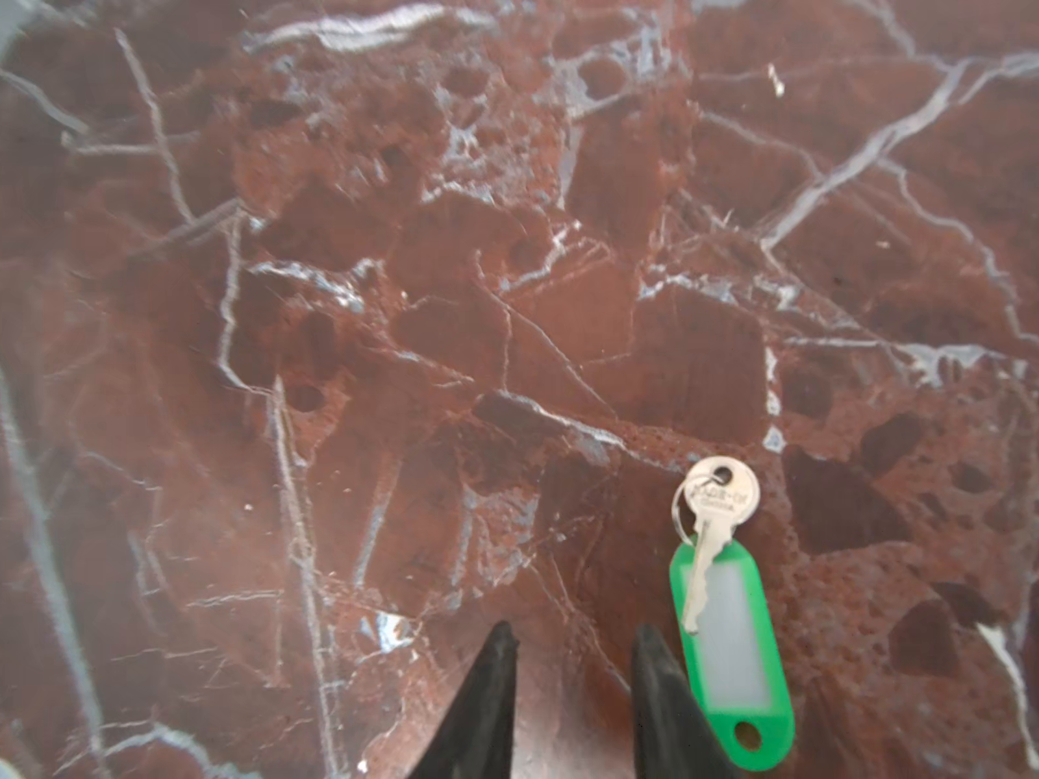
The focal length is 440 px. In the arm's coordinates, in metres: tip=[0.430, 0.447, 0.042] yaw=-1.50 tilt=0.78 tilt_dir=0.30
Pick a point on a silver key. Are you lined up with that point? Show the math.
Silver key: at (715, 502)
Where the gripper would land if lowered vertically: (584, 620)
Offset right in the image ≈ 0.036 m
Offset up in the image ≈ 0.029 m
Image right, in the arm's axes = (cos(yaw), sin(yaw)) = (cos(-1.50), sin(-1.50)) = (0.071, -0.997)
Image up, in the arm's axes = (-sin(yaw), cos(yaw)) = (0.997, 0.071)
Move = offset right × image right + offset up × image up = 0.036 × (0.071, -0.997) + 0.029 × (0.997, 0.071) = (0.031, -0.034) m
Target = tip + move = (0.430, 0.447) + (0.031, -0.034) = (0.461, 0.413) m
Distance to move = √(0.031² + (-0.034)²) = 0.046 m
Lined up (within 0.02 m)? 0.046 ≥ 0.02, so no
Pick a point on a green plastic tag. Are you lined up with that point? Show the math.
Green plastic tag: at (728, 648)
Where the gripper would land if lowered vertically: (584, 620)
Offset right in the image ≈ 0.036 m
Offset up in the image ≈ -0.004 m
Image right, in the arm's axes = (cos(yaw), sin(yaw)) = (cos(-1.50), sin(-1.50)) = (0.071, -0.997)
Image up, in the arm's axes = (-sin(yaw), cos(yaw)) = (0.997, 0.071)
Move = offset right × image right + offset up × image up = 0.036 × (0.071, -0.997) + (-0.004) × (0.997, 0.071) = (-0.001, -0.036) m
Target = tip + move = (0.430, 0.447) + (-0.001, -0.036) = (0.429, 0.411) m
Distance to move = √((-0.001)² + (-0.036)²) = 0.036 m
Lined up (within 0.02 m)? 0.036 ≥ 0.02, so no
